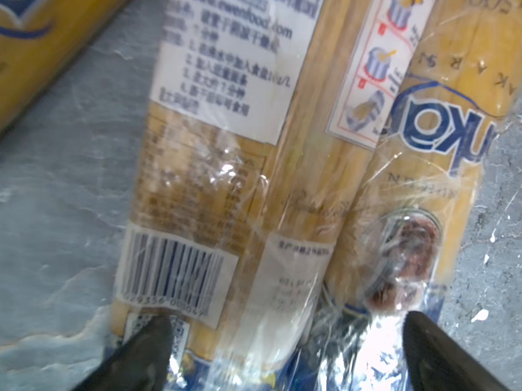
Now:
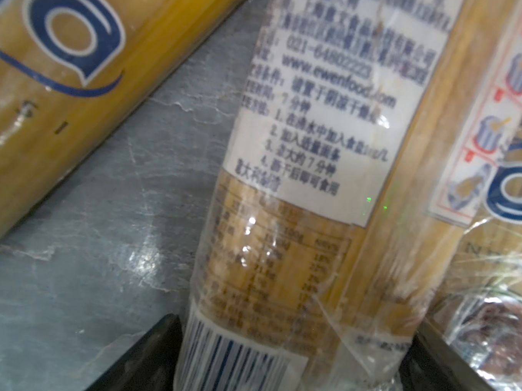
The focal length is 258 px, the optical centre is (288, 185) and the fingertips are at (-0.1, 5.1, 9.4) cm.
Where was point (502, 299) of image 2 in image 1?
[414, 216]
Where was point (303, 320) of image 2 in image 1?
[231, 225]
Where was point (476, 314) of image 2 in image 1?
[396, 232]
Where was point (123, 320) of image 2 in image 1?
[84, 255]
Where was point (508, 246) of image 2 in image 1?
[419, 172]
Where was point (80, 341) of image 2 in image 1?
[45, 275]
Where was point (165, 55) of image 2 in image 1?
[97, 3]
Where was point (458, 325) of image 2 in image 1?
[383, 244]
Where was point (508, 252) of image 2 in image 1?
[419, 177]
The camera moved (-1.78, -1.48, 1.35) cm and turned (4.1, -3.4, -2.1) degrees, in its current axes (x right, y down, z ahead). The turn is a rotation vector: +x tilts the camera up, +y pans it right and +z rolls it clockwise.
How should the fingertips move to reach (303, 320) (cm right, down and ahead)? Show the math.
Same point in image 1: (231, 225)
Lens distortion: small
With the camera's turn undone = (231, 225) rotated by (-4.1, 3.4, 2.1) degrees = (244, 242)
Disparity in y = 242 - 320 = -78 px
Pixels from centre = 242 - 185 = 57 px
Depth = (focal length * move down - pixels from centre * move ahead) / disparity = (258 * (-1.48) - 57 * 1.35) / (-78) = (-381.84 - 76.95) / (-78) = -458.79 / (-78) = 5.9 cm
Right of the camera: about 0.3 cm
Down from the camera: about 2.9 cm
Offset = (right, down, depth) - fingertips = (0.3, 2.9, 5.9) - (-0.1, 5.1, 9.4) = (0.4, -2.2, -3.5) cm
Would closing now pinch that exact spot? no
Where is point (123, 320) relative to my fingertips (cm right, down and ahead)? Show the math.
Same point in image 1: (84, 255)
Lens distortion: small
With the camera's turn undone = (84, 255) rotated by (-4.1, 3.4, 2.1) degrees = (101, 265)
Disparity in y = 265 - 320 = -55 px
Pixels from centre = 265 - 185 = 80 px
Depth = (focal length * move down - pixels from centre * move ahead) / disparity = (258 * (-1.48) - 80 * 1.35) / (-55) = (-381.84 - 108) / (-55) = -489.84 / (-55) = 8.9 cm
Right of the camera: about -5.7 cm
Down from the camera: about 4.4 cm
Offset = (right, down, depth) - fingertips = (-5.7, 4.4, 8.9) - (-0.1, 5.1, 9.4) = (-5.6, -0.7, -0.5) cm
Would closing now pinch that exact spot? no
